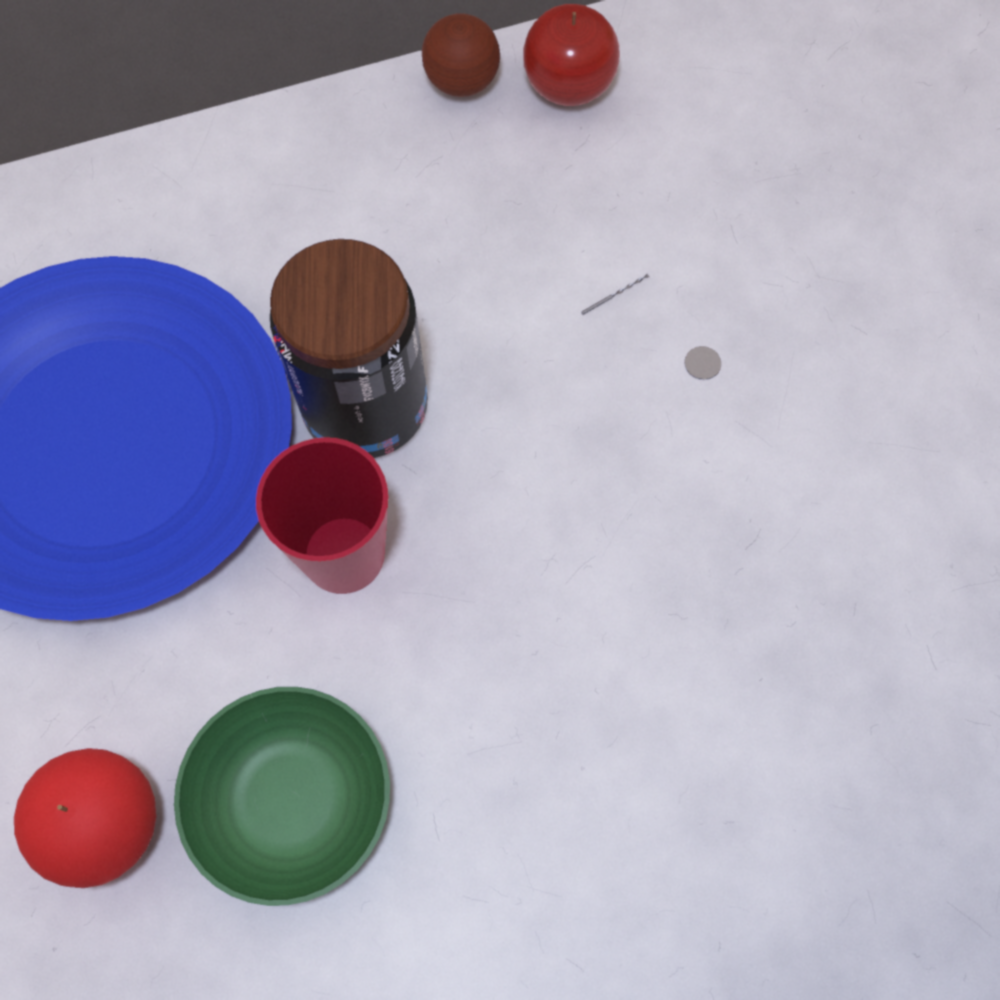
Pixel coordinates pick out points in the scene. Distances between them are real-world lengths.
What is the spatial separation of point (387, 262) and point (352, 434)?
11.9cm

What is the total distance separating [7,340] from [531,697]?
0.424 meters

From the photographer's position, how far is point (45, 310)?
2.794ft

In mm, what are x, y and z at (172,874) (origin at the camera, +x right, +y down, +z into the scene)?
(-191, 218, 735)

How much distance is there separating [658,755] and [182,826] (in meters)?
0.280

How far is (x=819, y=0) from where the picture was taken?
0.959 meters

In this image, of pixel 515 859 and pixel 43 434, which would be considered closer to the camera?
pixel 515 859

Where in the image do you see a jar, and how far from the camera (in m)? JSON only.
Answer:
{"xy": [350, 344], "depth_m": 0.697}

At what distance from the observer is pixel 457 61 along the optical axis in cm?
88.2

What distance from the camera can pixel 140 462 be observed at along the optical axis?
0.823 meters

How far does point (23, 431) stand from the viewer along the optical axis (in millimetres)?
831

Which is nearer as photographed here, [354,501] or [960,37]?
[354,501]

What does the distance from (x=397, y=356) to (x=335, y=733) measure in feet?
0.744

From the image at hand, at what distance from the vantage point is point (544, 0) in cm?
141.3

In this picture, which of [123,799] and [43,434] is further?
[43,434]

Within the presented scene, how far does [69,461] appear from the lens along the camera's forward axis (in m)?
0.823

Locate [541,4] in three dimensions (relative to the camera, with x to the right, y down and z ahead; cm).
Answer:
(4.7, -55.7, 141.8)

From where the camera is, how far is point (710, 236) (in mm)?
886
